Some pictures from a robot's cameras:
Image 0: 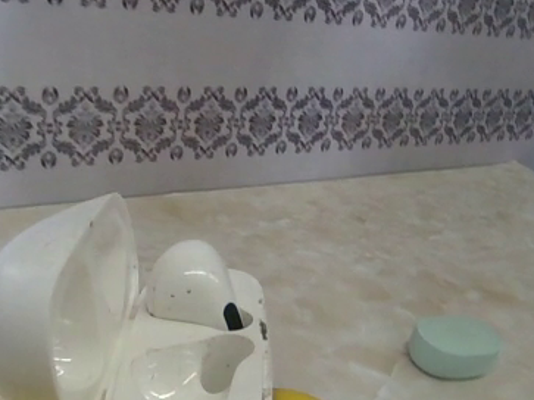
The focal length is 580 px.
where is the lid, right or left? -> left
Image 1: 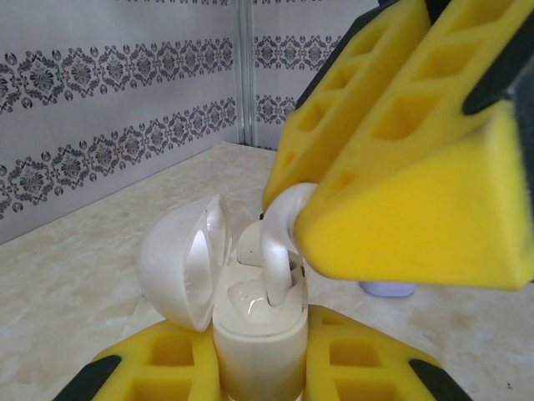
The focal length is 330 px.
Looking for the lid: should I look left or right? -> left
